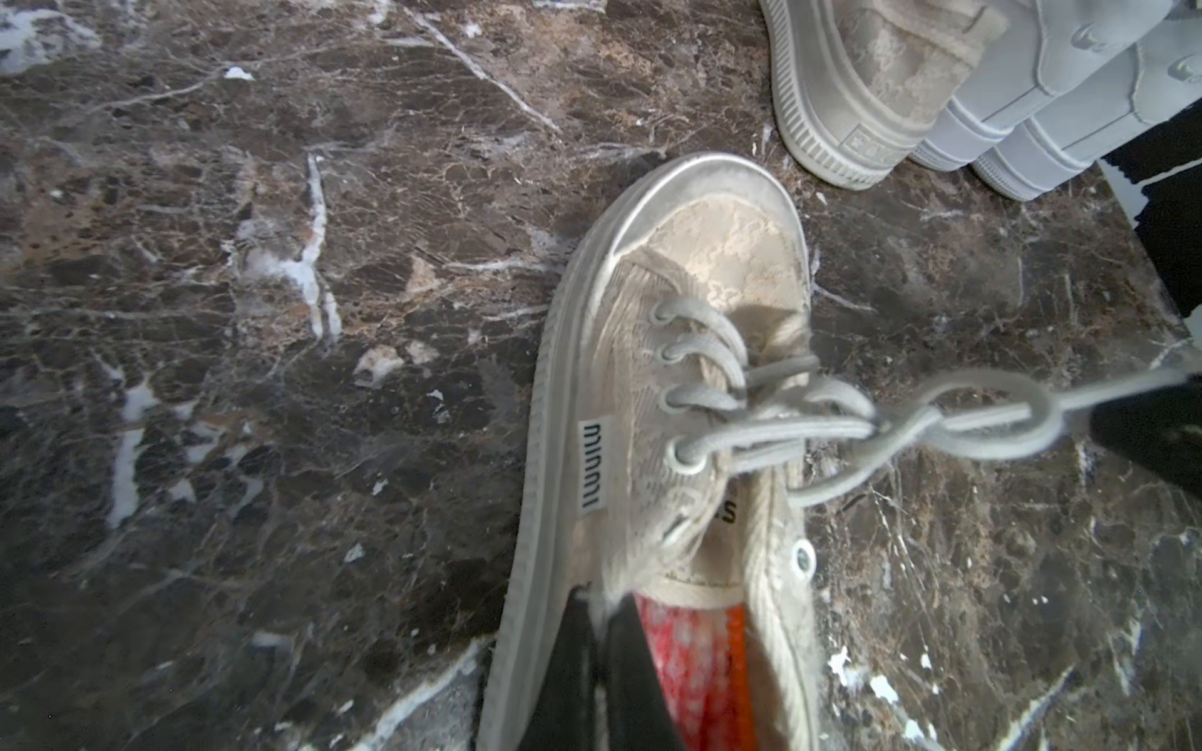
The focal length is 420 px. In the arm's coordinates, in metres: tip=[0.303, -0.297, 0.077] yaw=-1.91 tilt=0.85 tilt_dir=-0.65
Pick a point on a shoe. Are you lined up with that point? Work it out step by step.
Shoe: pixel (1062, 40)
Going straight down, the gripper lands at: (534, 572)
Offset right in the image ≈ 0.245 m
Offset up in the image ≈ 0.234 m
Image right, in the arm's axes = (cos(yaw), sin(yaw)) = (cos(-1.91), sin(-1.91)) = (-0.333, -0.943)
Image up, in the arm's axes = (-sin(yaw), cos(yaw)) = (0.943, -0.333)
Move = offset right · image right + offset up · image up = 0.245 · (-0.333, -0.943) + 0.234 · (0.943, -0.333) = (0.139, -0.309) m
New position = tip + move = (0.303, -0.297) + (0.139, -0.309) = (0.442, -0.606) m
Distance to move = √(0.139² + (-0.309)²) = 0.339 m
Lined up (within 0.02 m)? 0.339 ≥ 0.02, so no
